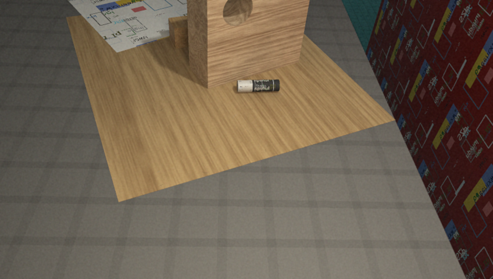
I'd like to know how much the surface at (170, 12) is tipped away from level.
0°
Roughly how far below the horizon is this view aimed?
44°
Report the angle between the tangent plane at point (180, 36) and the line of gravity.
0°
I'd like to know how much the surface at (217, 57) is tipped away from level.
90°
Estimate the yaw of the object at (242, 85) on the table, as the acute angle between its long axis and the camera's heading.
80°
